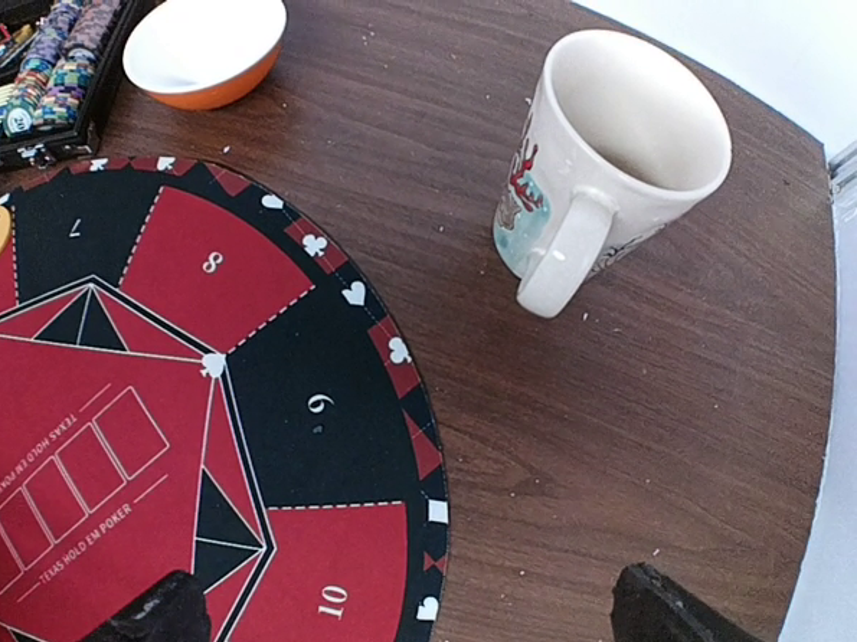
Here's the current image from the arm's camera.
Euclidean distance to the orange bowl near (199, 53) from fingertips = 379 mm.
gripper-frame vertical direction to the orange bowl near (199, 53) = Up.
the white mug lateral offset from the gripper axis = 121 mm right.
